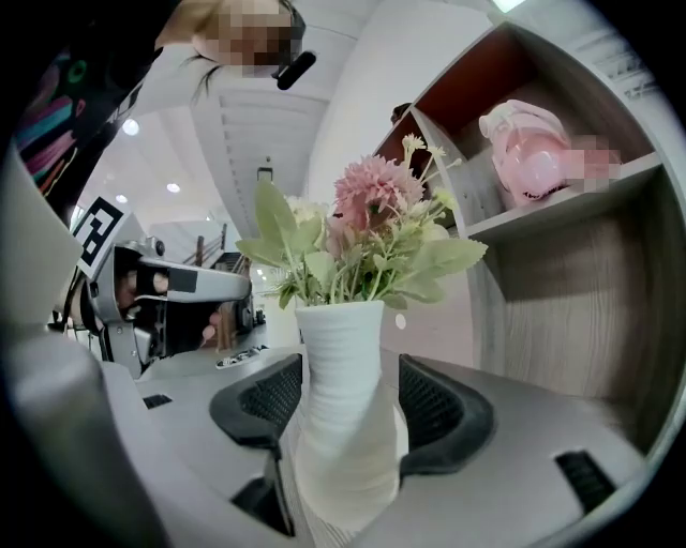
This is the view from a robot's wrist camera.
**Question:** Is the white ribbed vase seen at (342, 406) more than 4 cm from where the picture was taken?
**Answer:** yes

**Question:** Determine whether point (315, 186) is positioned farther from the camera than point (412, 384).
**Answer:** yes

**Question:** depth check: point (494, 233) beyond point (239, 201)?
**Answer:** no

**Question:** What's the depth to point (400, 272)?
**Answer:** 10.5 cm

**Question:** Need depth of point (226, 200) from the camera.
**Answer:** 237.7 cm

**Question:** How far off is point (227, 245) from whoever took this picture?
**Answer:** 410.5 cm

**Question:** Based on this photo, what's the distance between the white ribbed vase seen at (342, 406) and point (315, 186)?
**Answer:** 178.4 cm

